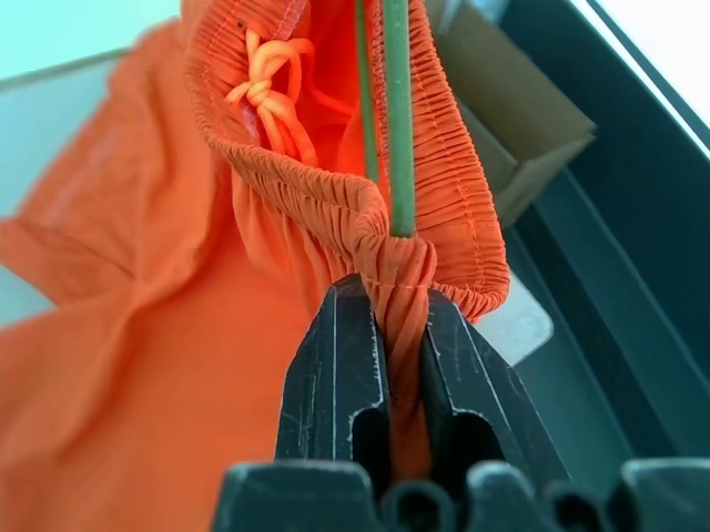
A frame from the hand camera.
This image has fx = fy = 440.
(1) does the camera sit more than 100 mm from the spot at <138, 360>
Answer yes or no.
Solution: yes
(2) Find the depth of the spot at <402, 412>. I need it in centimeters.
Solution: Roughly 7.2 cm.
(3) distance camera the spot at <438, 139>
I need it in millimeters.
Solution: It's 132 mm away.
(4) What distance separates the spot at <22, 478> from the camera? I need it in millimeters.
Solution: 203 mm, roughly.
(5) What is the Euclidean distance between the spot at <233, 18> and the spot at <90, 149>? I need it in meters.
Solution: approx 0.234 m
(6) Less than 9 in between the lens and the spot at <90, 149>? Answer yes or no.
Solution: no
